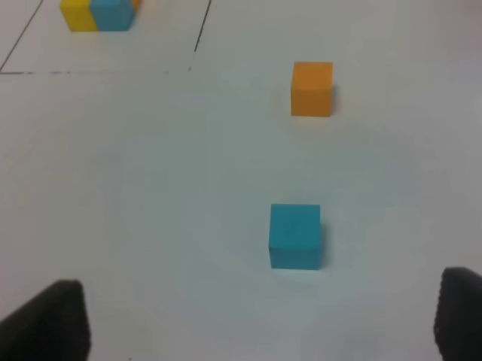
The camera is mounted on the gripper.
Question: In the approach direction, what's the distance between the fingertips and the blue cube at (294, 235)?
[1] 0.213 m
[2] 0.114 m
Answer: 1

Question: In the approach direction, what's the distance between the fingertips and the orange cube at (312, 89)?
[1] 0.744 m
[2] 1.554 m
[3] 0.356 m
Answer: 3

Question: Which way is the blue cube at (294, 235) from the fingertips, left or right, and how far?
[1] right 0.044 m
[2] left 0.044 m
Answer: 1

